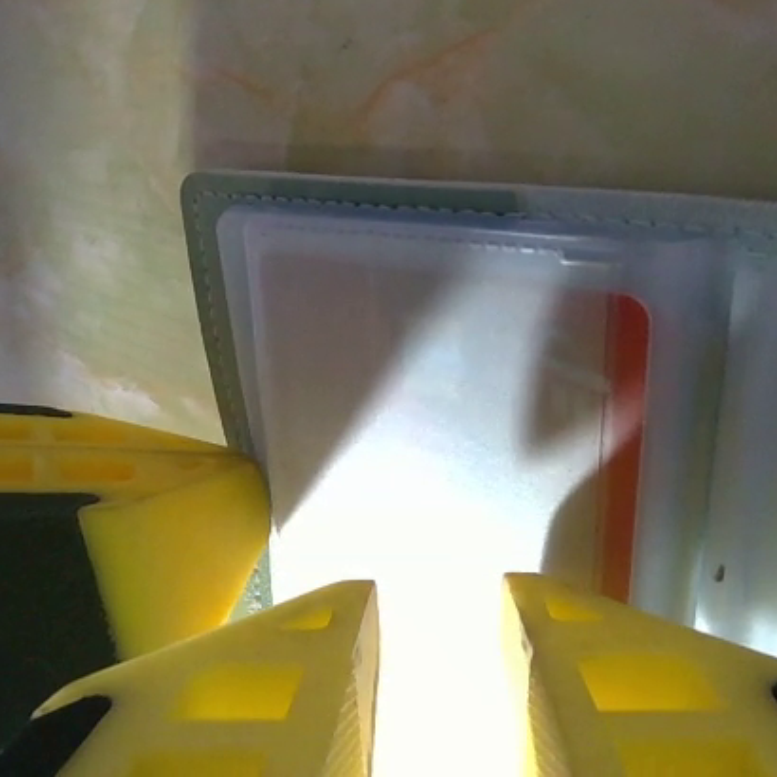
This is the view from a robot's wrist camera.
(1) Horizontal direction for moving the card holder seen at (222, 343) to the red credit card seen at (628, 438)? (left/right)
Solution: right
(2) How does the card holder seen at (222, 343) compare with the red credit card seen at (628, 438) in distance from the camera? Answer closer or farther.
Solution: farther
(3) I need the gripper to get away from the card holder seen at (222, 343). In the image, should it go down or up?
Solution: down
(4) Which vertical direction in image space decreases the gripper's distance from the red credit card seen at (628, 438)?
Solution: up
